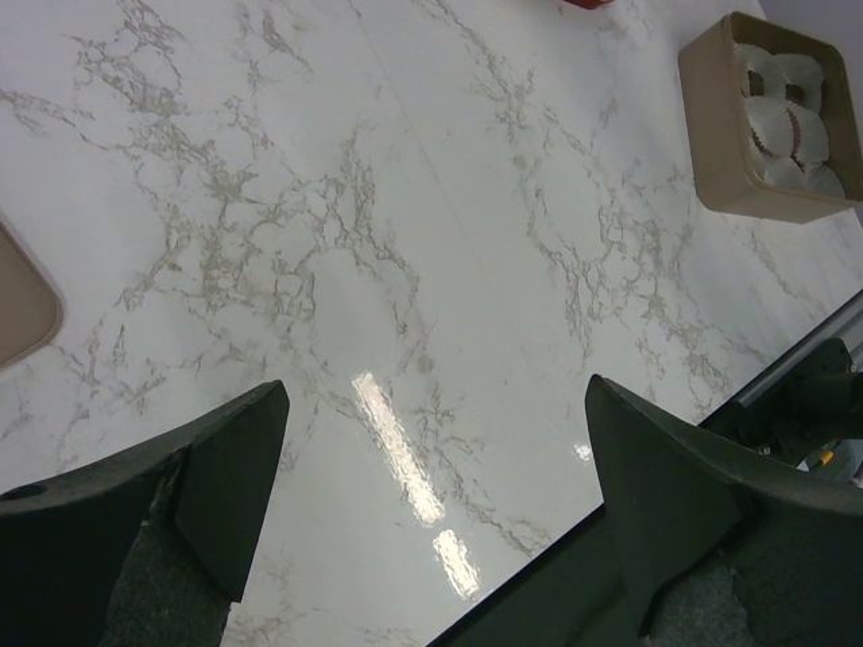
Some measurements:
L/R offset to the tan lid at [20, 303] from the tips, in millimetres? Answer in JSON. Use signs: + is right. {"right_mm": -231}
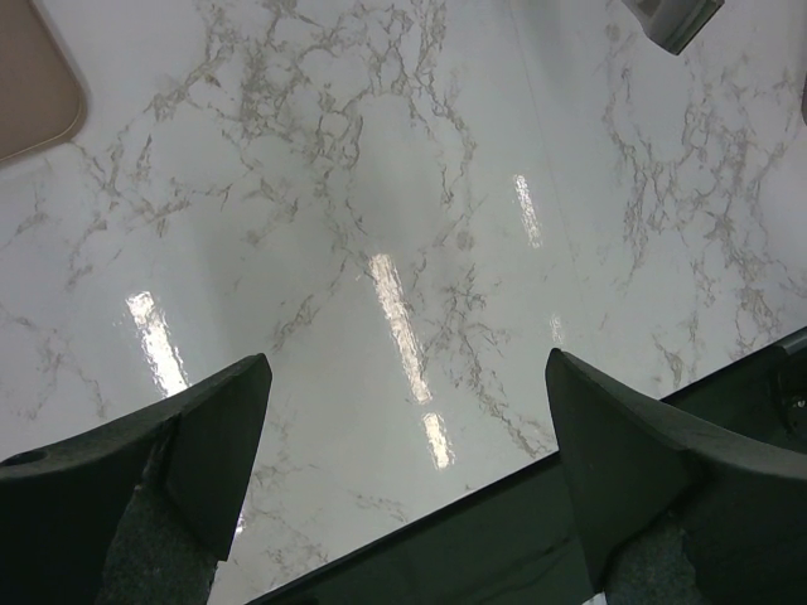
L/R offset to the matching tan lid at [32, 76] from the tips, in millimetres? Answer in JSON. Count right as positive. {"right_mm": -186}
